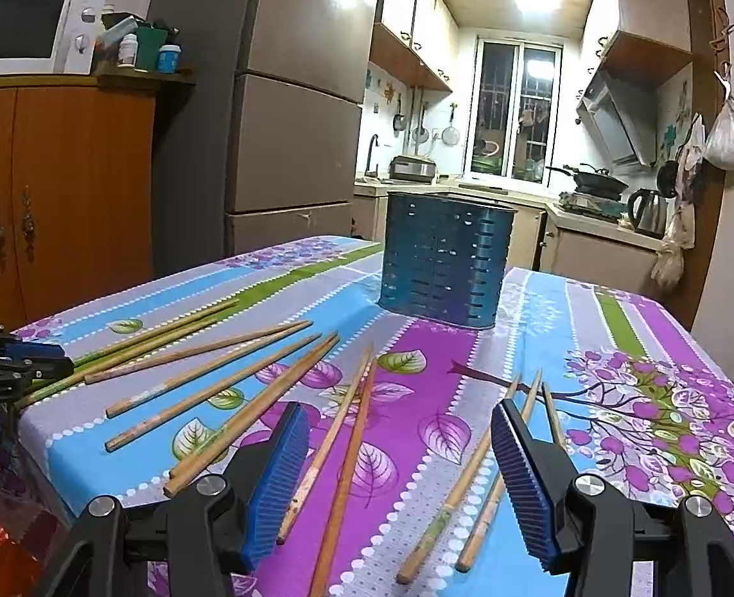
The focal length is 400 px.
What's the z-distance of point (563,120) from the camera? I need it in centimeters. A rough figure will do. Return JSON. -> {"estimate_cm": 287}
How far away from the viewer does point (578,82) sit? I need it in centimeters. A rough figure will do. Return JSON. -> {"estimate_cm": 268}
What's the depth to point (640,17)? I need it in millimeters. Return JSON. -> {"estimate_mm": 1032}
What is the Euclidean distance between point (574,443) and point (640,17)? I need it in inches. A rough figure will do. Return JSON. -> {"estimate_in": 71}
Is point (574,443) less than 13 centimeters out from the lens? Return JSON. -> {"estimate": false}
